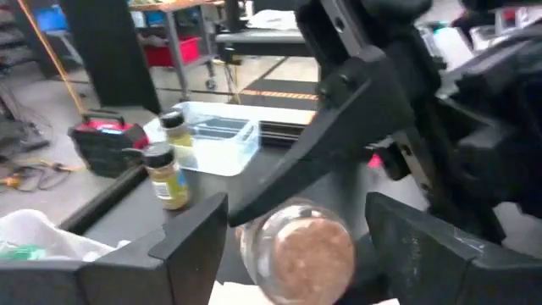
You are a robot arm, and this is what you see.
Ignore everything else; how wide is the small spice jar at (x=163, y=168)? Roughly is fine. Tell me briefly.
The small spice jar at (x=163, y=168): about 4 centimetres.
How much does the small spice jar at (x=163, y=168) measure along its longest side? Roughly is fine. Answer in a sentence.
It comes to about 11 centimetres.
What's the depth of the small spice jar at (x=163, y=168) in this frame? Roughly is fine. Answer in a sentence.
That's 40 centimetres.
